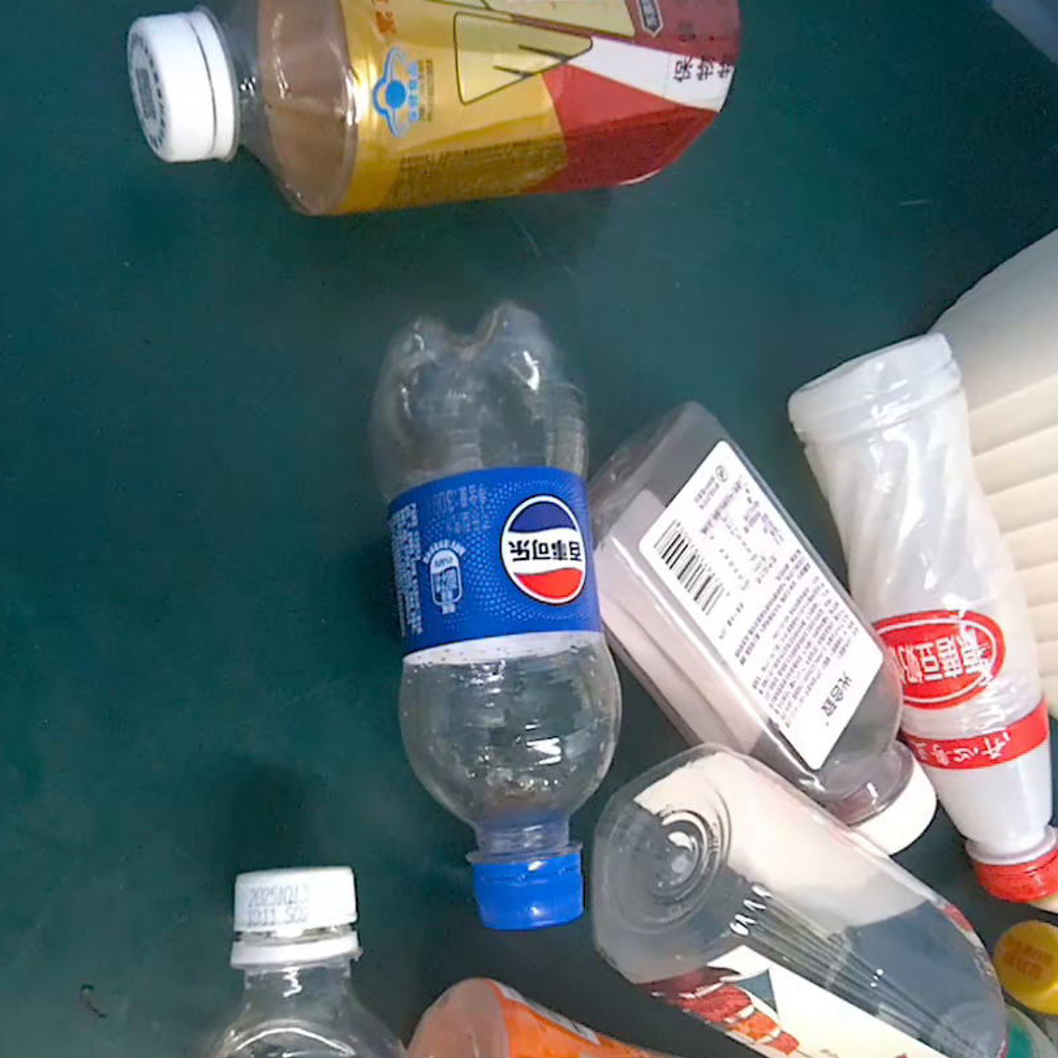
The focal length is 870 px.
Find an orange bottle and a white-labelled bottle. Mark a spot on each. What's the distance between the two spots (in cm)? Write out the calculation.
Orange bottle: at (503, 48), depth: about 23.6 cm
White-labelled bottle: at (738, 629), depth: about 27.4 cm
Gap in the image plane: about 16.5 cm
Depth gap = 27.4 - 23.6 = 3.8 cm
Total distance = sqrt(gap in the image plane^2 + depth gap^2) = sqrt(16.5^2 + 3.8^2) = 16.9 cm
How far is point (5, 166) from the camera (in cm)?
23.7
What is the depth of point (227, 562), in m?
0.25
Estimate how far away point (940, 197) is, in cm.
41.6
